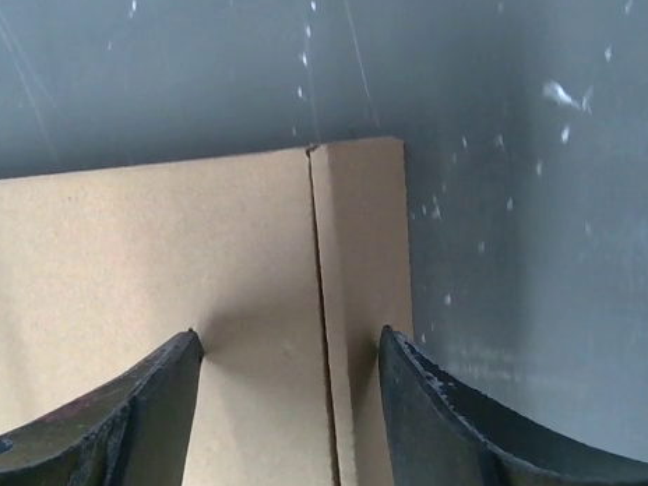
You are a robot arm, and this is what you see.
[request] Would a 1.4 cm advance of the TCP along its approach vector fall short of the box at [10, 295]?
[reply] Yes
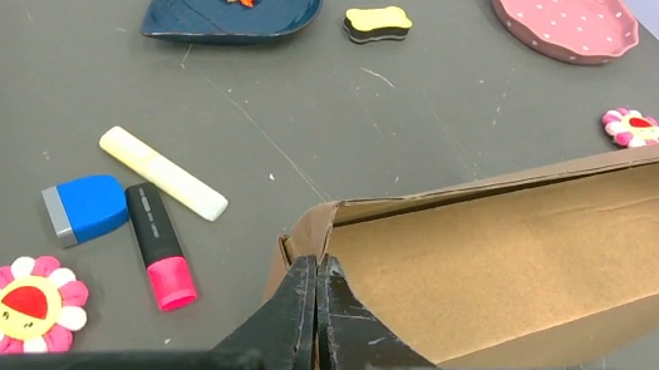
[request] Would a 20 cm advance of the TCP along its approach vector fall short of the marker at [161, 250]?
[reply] No
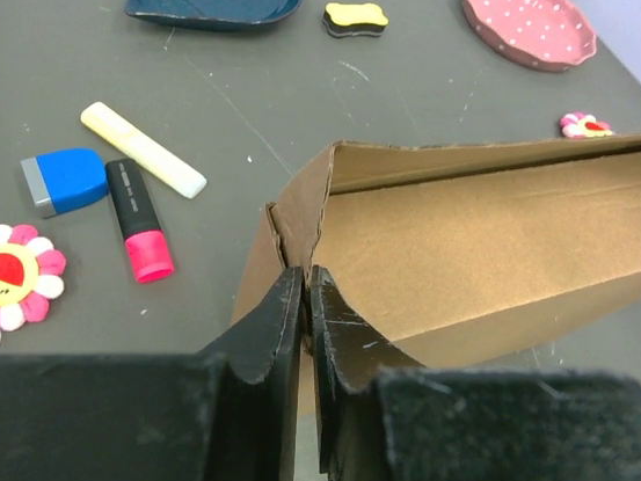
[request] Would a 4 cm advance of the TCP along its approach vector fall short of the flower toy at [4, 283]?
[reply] Yes
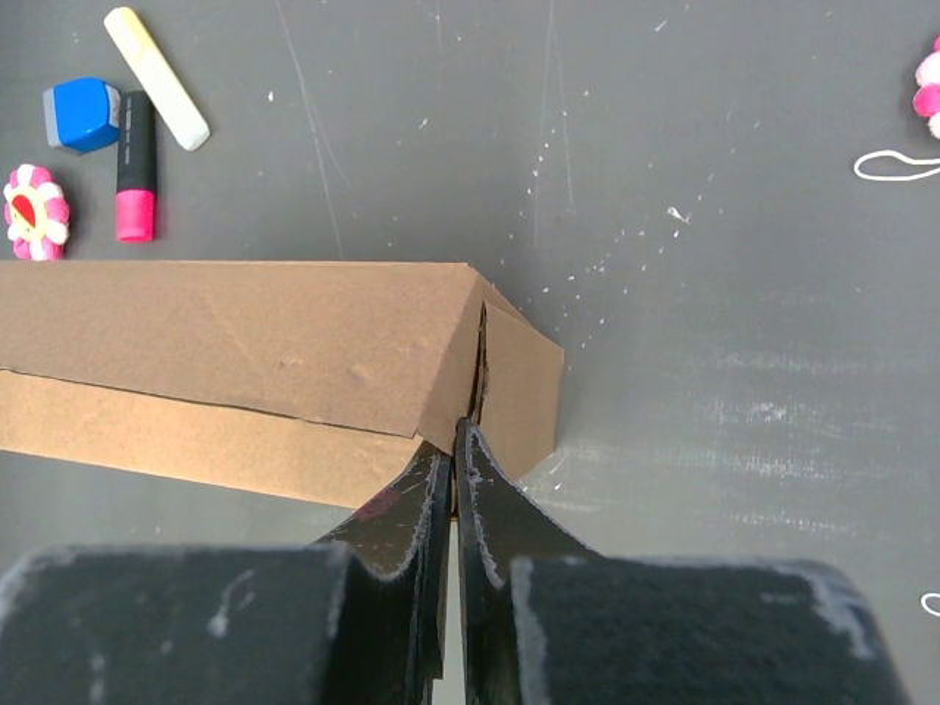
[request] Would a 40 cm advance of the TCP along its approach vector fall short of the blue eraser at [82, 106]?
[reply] No
